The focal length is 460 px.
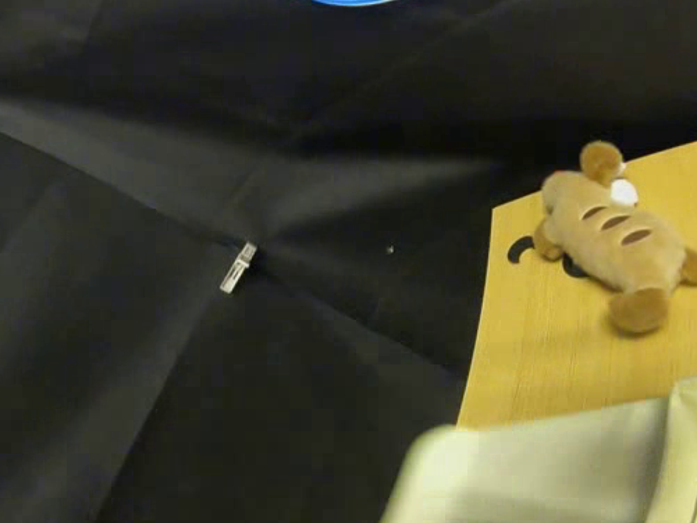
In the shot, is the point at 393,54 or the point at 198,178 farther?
the point at 198,178

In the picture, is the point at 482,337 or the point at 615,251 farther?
the point at 482,337

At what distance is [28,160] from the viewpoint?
2.398 ft

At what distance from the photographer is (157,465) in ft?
1.98

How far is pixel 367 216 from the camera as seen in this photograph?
86.0 centimetres

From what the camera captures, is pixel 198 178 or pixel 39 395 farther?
pixel 198 178

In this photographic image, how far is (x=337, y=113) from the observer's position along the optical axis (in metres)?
0.69

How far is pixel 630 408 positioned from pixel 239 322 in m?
0.66

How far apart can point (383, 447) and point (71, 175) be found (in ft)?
2.87

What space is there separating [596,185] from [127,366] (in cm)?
74.2

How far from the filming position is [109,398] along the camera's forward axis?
0.62m

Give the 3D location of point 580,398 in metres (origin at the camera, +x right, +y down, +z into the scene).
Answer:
(0.239, 0.136, 0.397)

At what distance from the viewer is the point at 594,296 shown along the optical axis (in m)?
0.46

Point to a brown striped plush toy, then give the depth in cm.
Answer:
(614, 241), 40.5 cm

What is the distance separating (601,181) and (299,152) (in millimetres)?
496

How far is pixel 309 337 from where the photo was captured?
867 millimetres

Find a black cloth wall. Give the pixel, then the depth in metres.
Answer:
[24, 326], 0.594 metres

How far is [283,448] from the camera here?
732 millimetres

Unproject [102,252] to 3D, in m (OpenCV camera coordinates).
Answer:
(-0.429, -0.038, 0.731)
